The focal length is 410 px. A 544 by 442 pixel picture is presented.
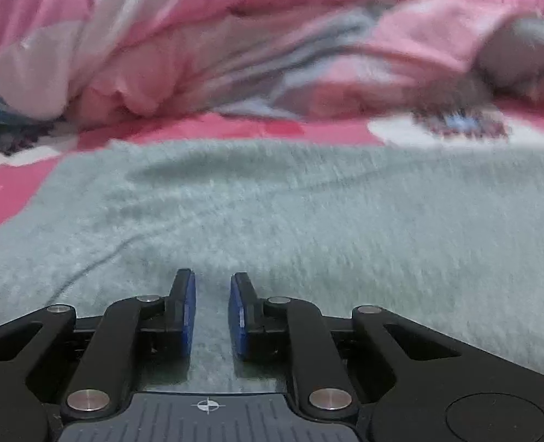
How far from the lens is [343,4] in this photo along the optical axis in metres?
0.479

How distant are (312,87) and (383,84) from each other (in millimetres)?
88

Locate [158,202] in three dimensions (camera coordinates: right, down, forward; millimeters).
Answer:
(-60, -9, 211)

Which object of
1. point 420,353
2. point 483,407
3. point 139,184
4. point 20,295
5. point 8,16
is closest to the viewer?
point 483,407

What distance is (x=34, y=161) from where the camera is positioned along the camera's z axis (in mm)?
386

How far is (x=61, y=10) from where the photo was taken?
34.7cm

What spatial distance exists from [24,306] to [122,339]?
0.227 feet

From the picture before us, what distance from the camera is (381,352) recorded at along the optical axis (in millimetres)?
76

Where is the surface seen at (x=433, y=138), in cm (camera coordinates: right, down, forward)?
(17.8, -8.5, 41.5)

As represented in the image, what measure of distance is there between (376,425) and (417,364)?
0.059 ft

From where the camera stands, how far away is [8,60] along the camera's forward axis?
351mm

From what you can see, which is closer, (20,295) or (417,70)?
(20,295)

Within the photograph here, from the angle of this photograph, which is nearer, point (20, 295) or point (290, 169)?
point (20, 295)

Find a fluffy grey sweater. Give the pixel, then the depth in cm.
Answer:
(318, 221), 21.5 cm

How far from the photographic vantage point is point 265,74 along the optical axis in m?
0.469

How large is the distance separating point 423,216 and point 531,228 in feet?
0.218

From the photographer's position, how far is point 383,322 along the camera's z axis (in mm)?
89

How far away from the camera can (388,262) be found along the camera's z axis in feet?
0.594
